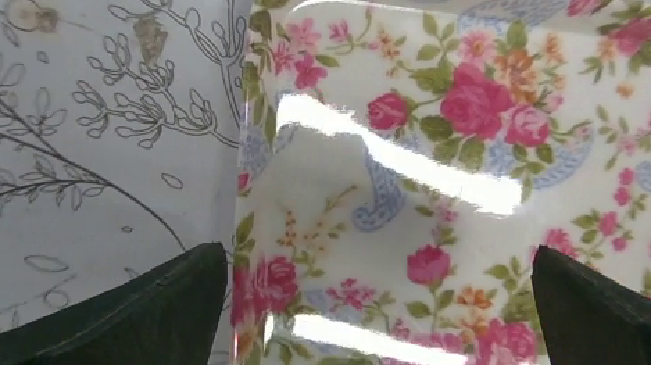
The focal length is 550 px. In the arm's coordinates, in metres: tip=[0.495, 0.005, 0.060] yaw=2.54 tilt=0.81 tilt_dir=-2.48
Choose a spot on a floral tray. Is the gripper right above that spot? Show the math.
Floral tray: at (446, 122)
Where the gripper would land: (352, 238)
Offset right in the image ≈ 0.032 m
Offset up in the image ≈ 0.039 m
Image right, in the arm's axes = (cos(yaw), sin(yaw)) = (cos(2.54), sin(2.54)) = (-0.824, 0.566)
Image up, in the arm's axes = (-sin(yaw), cos(yaw)) = (-0.566, -0.824)
Move = offset right * image right + offset up * image up = 0.032 * (-0.824, 0.566) + 0.039 * (-0.566, -0.824) = (-0.048, -0.014) m
Goal = tip + move = (0.495, 0.005) + (-0.048, -0.014) = (0.447, -0.009) m
Length of the move = sqrt((-0.048)^2 + (-0.014)^2) = 0.050 m
Lined up (within 0.02 m)? 0.050 >= 0.02, so no
